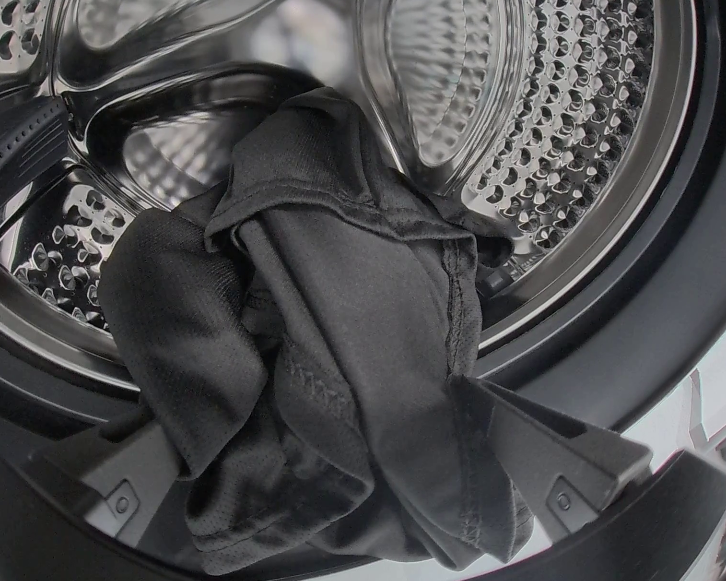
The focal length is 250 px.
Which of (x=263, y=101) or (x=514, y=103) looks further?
(x=514, y=103)

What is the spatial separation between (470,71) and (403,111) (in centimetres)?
11.5

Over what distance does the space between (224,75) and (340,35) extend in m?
0.097

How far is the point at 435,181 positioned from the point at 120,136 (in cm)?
36.4

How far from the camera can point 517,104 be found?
0.216 meters

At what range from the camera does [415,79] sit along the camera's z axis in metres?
0.195

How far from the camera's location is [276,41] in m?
0.122

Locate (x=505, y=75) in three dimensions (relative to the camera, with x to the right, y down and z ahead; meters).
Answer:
(0.178, -0.245, 0.209)

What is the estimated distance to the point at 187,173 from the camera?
8.13 inches

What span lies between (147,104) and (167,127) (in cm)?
2.9

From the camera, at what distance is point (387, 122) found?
211 millimetres

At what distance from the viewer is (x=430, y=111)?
0.769 feet

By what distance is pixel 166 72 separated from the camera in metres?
0.114

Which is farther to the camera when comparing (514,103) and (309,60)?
(514,103)

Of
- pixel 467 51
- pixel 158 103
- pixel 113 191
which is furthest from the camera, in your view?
pixel 467 51

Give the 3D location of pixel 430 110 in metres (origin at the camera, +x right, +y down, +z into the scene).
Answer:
(0.082, -0.198, 0.234)

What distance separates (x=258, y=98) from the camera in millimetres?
157
